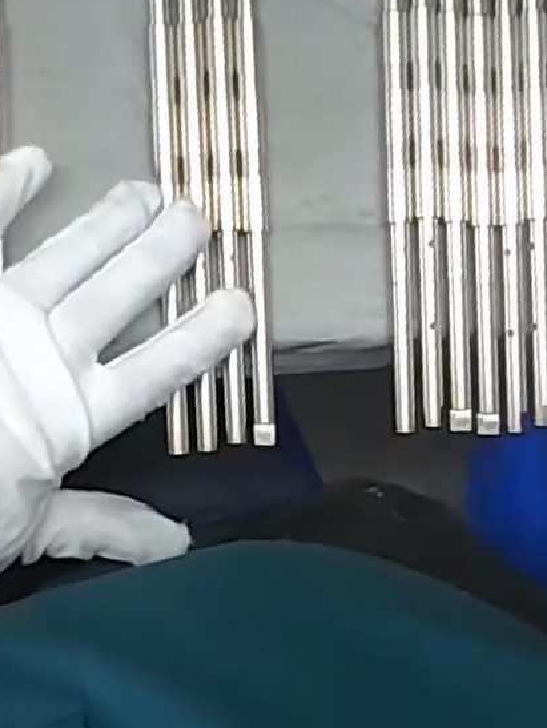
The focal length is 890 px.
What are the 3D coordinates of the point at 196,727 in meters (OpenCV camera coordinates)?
(-0.016, 0.076, 0.191)

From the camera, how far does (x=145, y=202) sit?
0.955 feet

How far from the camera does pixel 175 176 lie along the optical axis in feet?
0.983

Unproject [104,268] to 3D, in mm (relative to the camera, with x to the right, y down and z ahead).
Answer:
(-54, -31, 283)

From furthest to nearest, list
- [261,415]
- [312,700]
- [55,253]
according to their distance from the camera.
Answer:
1. [261,415]
2. [55,253]
3. [312,700]

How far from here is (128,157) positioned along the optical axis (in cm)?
29.9

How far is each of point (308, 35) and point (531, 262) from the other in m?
0.113

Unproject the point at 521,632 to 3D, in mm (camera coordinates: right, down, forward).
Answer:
(64, 69, 239)

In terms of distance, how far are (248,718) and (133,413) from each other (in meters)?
0.112

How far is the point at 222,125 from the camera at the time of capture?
0.301m

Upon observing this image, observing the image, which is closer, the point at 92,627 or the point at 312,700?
the point at 312,700

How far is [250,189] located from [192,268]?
0.034 meters

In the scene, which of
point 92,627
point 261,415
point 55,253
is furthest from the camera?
point 261,415

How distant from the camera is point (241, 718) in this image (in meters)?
0.191

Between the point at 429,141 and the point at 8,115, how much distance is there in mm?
145

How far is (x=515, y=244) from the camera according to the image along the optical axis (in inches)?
12.38

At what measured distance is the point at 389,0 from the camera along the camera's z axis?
30.6 centimetres

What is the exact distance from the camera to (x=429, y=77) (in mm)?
308

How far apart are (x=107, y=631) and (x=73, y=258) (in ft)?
0.390

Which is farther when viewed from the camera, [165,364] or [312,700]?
[165,364]

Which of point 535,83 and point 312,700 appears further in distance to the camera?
point 535,83

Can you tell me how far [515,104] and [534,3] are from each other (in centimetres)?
3.7

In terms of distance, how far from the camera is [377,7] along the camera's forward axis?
30.8 centimetres
